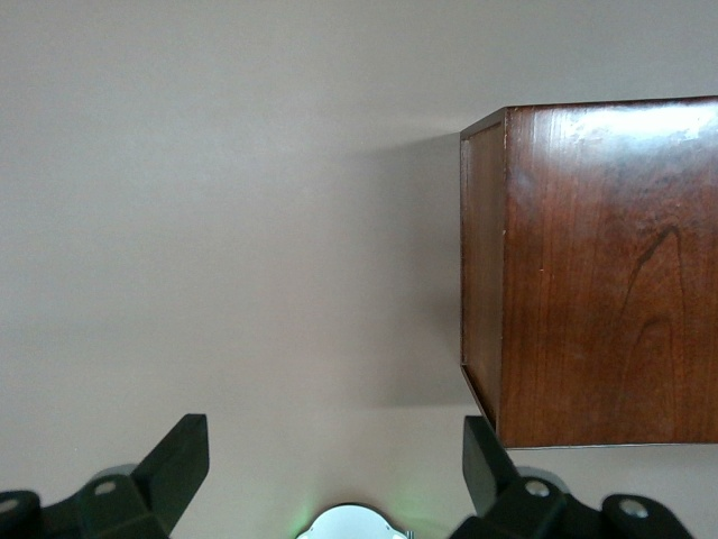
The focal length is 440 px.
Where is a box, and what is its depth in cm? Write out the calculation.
Pixel: (605, 270)
Edges: (588, 103), (590, 443)
Span in the image = sqrt((590 - 588)^2 + (443 - 103)^2) = 340 px
Actual span: about 33.8 cm
Distance from the camera = focal length * actual span / span in the image = 440 * 33.8 / 340 = 43.7 cm
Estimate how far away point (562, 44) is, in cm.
57.0
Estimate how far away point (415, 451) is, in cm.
69.6
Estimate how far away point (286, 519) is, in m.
0.727
